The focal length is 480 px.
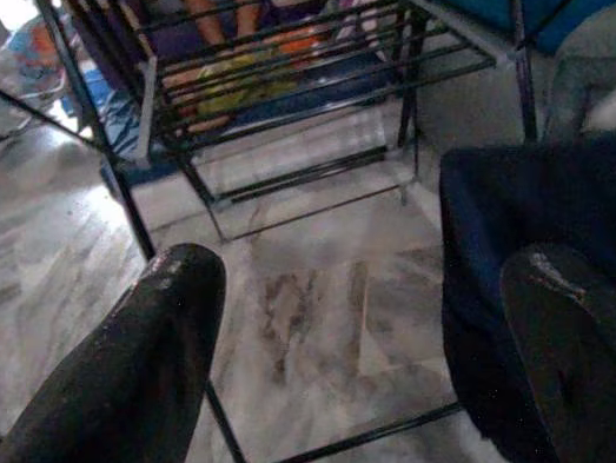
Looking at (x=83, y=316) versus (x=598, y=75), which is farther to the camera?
(x=83, y=316)

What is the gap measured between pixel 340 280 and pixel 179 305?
0.927 m

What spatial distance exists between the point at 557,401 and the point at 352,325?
85.0 cm

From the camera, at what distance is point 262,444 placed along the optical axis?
77.3cm

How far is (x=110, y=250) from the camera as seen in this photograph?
119.3 centimetres

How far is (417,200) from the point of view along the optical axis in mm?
1104

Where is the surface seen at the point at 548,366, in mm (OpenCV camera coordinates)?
(43, 24, 83)

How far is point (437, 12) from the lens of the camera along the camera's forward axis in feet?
2.224

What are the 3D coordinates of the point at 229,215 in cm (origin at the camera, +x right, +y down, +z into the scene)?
(-19.1, -3.9, 118.5)

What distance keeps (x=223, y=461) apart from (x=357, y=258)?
47.2cm

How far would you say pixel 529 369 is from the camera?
0.090 metres

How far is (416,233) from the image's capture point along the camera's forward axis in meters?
1.032

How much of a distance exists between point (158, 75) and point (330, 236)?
49.4 centimetres

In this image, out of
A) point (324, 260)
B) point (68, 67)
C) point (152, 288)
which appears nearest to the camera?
point (152, 288)

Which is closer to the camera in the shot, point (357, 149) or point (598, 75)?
point (598, 75)

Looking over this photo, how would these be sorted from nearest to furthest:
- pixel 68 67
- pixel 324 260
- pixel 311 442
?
1. pixel 68 67
2. pixel 311 442
3. pixel 324 260

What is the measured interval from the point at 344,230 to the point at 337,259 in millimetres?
86

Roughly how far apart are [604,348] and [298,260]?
0.994 m

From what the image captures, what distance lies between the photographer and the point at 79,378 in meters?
0.061

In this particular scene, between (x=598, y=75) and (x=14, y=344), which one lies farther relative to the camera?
(x=14, y=344)

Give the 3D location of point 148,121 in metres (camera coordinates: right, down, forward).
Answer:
(-0.205, -0.141, 0.631)

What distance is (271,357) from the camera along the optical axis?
0.897 metres

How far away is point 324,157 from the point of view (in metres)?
1.222
